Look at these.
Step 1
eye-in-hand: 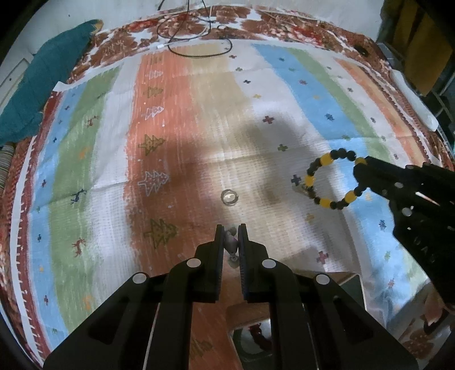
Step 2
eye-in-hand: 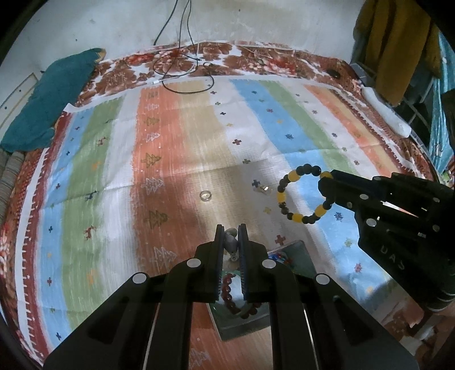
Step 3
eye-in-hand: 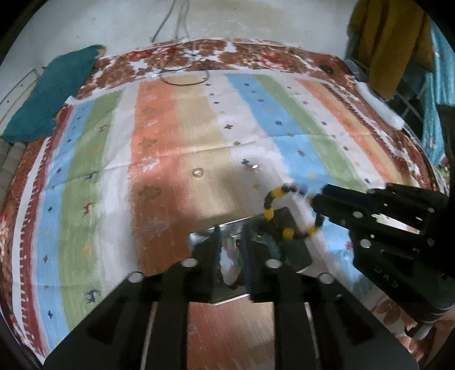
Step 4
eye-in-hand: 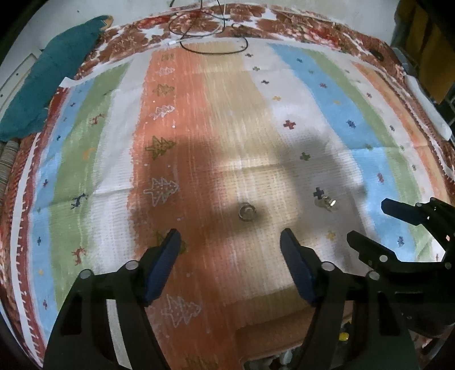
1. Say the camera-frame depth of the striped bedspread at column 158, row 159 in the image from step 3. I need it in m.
Approximately 0.325 meters
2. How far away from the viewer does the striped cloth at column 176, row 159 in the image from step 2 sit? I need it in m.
Approximately 0.338 meters
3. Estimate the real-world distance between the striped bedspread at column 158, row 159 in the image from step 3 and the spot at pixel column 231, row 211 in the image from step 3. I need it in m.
Approximately 0.176 meters
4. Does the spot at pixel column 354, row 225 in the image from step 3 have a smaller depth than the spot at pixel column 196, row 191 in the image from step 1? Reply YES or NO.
YES
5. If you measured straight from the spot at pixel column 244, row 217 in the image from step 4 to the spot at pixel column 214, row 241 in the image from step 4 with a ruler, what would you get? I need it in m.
Approximately 0.042 meters
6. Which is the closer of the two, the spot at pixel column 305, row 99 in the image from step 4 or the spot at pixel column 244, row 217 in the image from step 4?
The spot at pixel column 244, row 217 in the image from step 4
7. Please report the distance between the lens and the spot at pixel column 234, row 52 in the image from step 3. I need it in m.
Approximately 0.678 meters
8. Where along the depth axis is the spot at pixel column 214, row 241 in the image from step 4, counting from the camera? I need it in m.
Approximately 0.177 meters
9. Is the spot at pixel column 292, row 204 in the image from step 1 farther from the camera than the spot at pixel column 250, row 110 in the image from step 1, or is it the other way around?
The spot at pixel column 250, row 110 in the image from step 1
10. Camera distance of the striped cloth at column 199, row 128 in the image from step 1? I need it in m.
Approximately 0.253 meters
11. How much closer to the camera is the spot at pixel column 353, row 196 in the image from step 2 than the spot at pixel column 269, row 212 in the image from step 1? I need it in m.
0.110 meters
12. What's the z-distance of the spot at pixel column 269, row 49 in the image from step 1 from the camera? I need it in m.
Approximately 0.388 meters
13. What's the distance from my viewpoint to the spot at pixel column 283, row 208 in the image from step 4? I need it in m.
Approximately 0.195 meters
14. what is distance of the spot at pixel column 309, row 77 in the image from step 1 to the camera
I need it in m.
Approximately 0.347 meters
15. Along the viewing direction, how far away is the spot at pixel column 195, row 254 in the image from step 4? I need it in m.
Approximately 0.170 meters
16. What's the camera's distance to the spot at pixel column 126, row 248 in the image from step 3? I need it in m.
Approximately 0.225 meters
